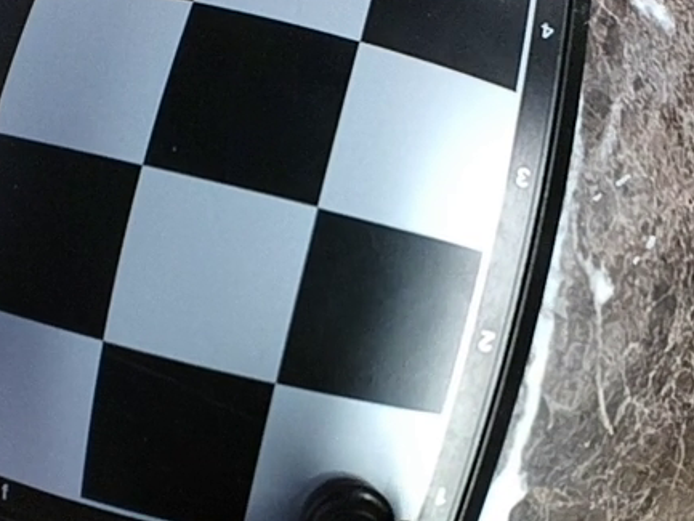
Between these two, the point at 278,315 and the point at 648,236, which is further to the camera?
the point at 648,236

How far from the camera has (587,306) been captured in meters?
0.120

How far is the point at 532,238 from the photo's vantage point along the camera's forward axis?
0.100 metres

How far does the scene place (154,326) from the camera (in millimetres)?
91

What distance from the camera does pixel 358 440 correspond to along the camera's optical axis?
0.096m

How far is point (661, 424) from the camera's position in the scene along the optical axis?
4.92 inches

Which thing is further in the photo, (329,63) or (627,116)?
(627,116)

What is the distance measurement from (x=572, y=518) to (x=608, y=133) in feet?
0.316

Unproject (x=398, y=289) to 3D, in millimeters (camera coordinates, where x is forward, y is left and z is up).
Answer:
(97, -9, -5)

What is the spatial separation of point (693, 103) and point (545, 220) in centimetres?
6.8

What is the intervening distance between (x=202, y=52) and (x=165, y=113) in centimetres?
1.3

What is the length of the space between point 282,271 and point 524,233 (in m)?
0.046

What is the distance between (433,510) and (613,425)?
55 mm

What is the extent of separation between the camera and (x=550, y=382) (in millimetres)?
119

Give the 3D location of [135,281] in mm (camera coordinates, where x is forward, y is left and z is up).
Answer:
(90, 36, -4)

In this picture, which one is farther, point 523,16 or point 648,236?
point 648,236

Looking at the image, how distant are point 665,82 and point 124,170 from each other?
0.131 m

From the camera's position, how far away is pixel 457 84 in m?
0.098

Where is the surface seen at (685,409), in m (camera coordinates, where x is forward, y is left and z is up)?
(0.126, -0.092, -0.040)

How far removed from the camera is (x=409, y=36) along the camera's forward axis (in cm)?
9.6

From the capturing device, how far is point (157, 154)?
0.090 m
